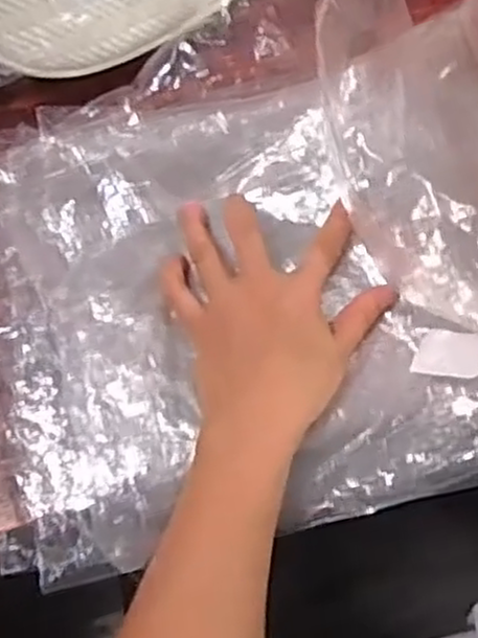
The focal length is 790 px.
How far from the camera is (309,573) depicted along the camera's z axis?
1.520 feet

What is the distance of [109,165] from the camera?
50.2 cm

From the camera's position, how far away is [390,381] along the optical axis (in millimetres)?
485

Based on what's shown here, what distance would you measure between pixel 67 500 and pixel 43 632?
2.929ft

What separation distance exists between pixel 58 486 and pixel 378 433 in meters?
0.192

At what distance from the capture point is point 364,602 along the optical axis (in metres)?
0.471

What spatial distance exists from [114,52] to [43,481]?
0.918ft

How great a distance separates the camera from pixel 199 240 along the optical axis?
0.508 m

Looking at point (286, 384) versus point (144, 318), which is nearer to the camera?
point (286, 384)

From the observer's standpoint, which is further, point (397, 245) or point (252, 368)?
point (397, 245)

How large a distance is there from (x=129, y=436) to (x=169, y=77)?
0.238m

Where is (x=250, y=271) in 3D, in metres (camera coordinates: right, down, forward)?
(0.008, -0.029, 0.492)

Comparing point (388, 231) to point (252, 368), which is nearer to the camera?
point (252, 368)

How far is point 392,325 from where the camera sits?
50.0 cm

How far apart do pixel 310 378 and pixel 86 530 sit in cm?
15.6

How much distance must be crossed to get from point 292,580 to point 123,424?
5.38 inches

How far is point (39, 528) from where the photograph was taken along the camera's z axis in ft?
1.544

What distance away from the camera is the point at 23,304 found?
1.691 feet

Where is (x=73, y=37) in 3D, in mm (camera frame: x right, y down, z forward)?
(-104, -180, 528)

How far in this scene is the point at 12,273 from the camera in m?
0.517

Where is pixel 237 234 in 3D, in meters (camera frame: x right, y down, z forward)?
(0.000, -0.053, 0.506)
